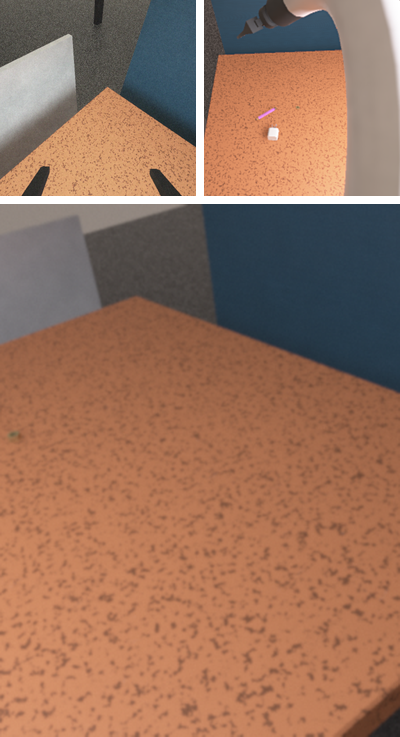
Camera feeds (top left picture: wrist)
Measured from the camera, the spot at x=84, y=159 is 38.1 cm away.
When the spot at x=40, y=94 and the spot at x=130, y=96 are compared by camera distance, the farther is the spot at x=130, y=96.
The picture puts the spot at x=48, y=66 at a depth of 51.1 cm.
